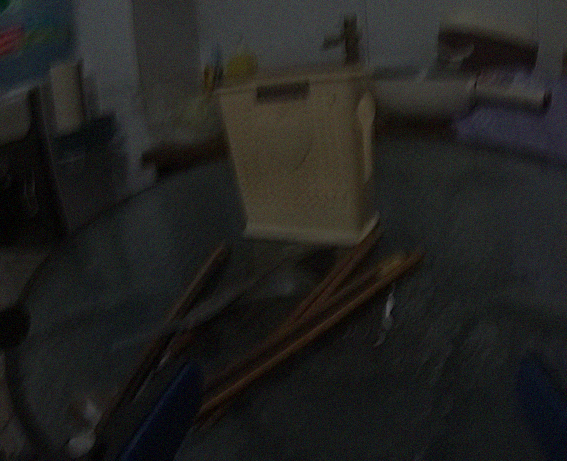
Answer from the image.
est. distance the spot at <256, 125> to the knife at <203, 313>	17.9 centimeters
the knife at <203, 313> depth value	27.2 centimeters
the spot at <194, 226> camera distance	47.5 centimeters
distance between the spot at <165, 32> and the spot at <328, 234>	103.7 centimeters
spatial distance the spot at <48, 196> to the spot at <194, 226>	63.9 centimeters
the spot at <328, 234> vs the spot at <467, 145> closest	The spot at <328, 234>
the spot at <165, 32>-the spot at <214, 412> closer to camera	The spot at <214, 412>
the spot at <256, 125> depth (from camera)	36.0 centimeters
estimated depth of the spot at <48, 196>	87.5 centimeters
